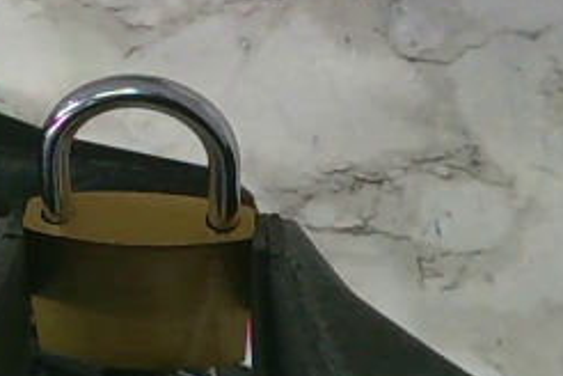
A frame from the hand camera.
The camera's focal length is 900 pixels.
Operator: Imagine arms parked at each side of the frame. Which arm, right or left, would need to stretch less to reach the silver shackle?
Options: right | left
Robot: left
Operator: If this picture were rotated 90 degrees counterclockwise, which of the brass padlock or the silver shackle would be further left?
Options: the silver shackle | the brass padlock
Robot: the silver shackle
